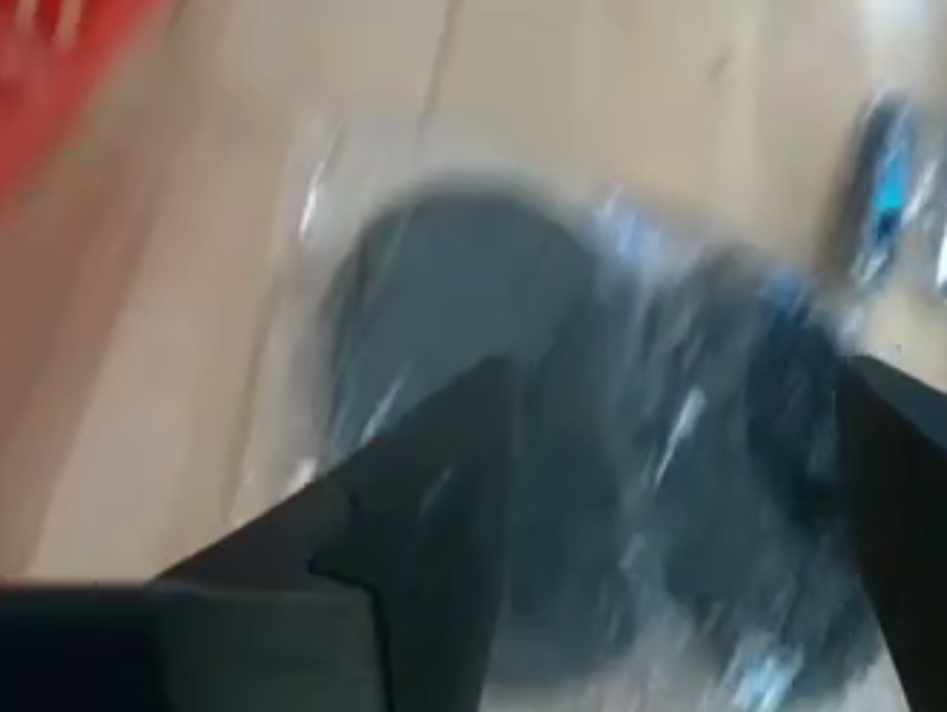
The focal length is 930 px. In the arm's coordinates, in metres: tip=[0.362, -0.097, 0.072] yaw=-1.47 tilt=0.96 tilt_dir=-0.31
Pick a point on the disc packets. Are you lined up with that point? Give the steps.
Disc packets: at (543, 417)
Where the gripper would land if it went straight down: (447, 517)
Offset right in the image ≈ 0.018 m
Offset up in the image ≈ 0.021 m
Image right, in the arm's axes = (cos(yaw), sin(yaw)) = (cos(-1.47), sin(-1.47)) = (0.101, -0.995)
Image up, in the arm's axes = (-sin(yaw), cos(yaw)) = (0.995, 0.101)
Move = offset right × image right + offset up × image up = 0.018 × (0.101, -0.995) + 0.021 × (0.995, 0.101) = (0.023, -0.016) m
Goal = tip + move = (0.362, -0.097) + (0.023, -0.016) = (0.385, -0.113) m
Distance to move = √(0.023² + (-0.016)²) = 0.028 m
Lined up (within 0.02 m)? 0.028 ≥ 0.02, so no
